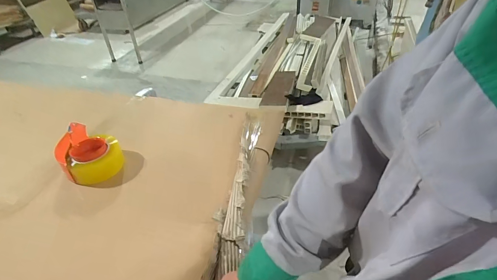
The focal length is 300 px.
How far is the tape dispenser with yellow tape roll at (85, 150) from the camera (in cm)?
71.4
